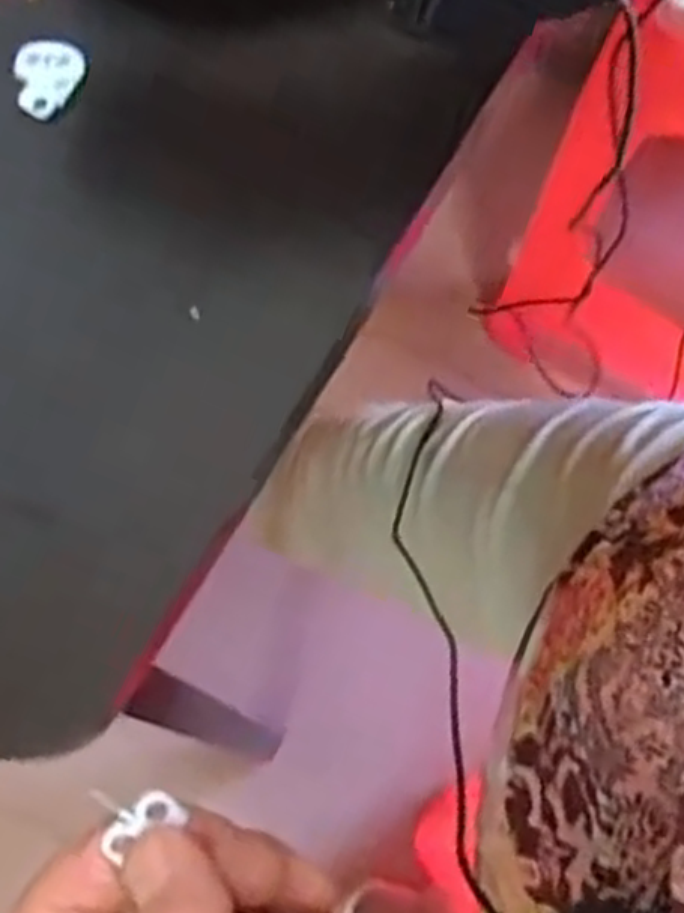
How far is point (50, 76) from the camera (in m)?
0.340
